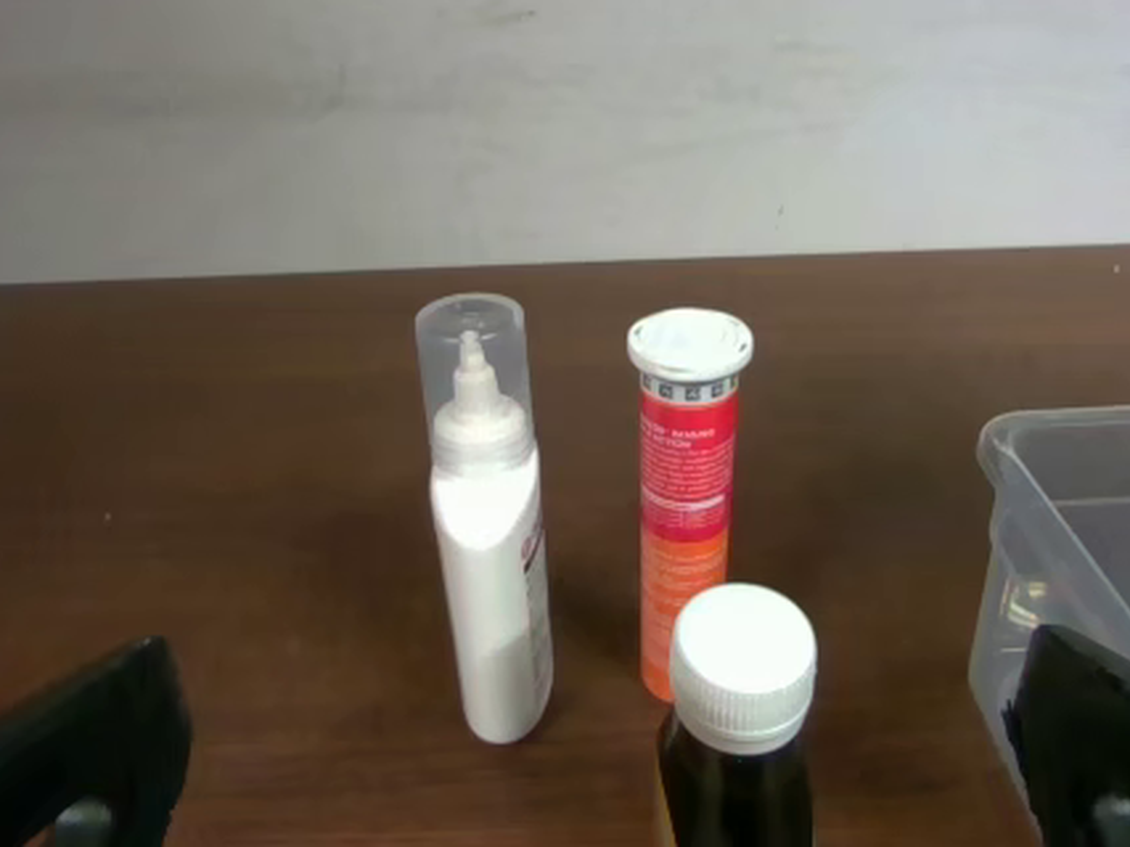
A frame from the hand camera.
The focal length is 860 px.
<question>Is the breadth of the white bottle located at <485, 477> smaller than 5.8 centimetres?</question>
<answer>Yes.</answer>
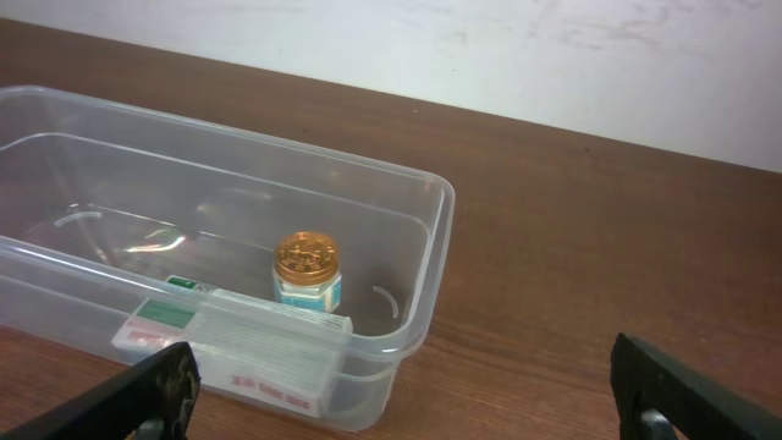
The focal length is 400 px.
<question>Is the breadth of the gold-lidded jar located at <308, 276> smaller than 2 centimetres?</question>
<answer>No.</answer>
